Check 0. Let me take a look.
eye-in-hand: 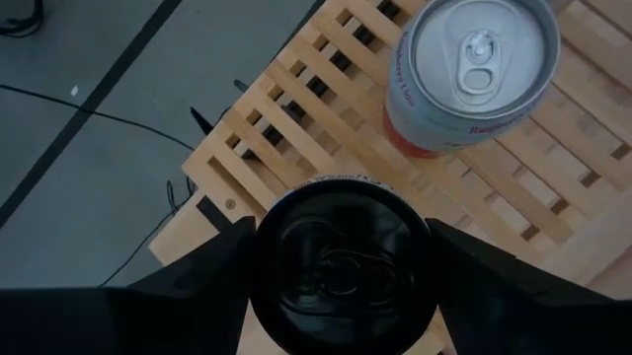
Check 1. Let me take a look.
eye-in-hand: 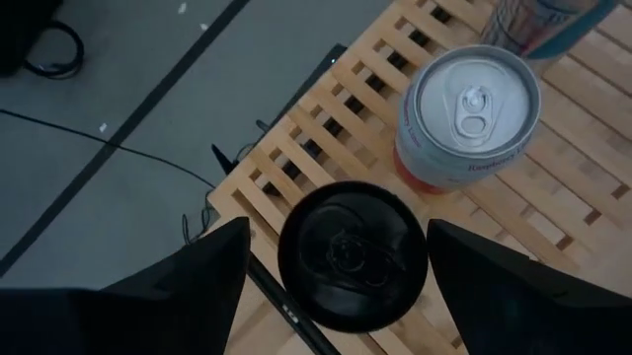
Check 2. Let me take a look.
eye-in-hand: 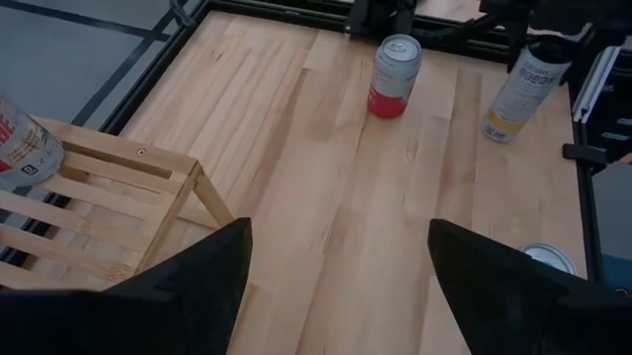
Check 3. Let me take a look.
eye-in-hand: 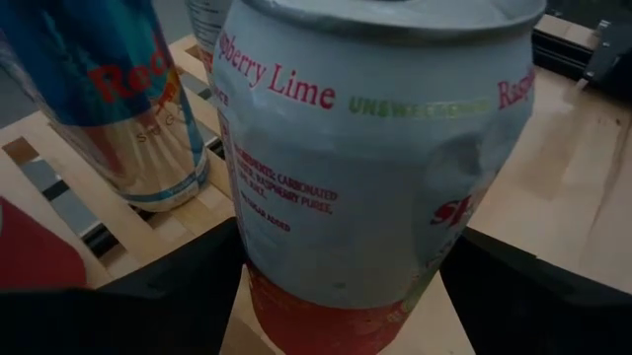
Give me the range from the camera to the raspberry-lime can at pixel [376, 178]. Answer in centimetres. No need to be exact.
5

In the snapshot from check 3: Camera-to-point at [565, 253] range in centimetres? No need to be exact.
34

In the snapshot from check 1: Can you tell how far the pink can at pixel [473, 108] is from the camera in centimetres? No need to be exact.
14

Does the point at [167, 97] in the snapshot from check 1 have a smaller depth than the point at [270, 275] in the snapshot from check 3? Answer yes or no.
No

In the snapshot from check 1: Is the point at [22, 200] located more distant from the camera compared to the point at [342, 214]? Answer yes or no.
Yes

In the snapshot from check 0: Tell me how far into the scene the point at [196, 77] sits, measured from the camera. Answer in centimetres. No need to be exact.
135

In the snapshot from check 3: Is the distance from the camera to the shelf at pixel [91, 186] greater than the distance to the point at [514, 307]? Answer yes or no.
Yes

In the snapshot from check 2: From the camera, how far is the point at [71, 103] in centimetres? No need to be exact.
166

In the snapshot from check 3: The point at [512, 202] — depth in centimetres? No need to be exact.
38

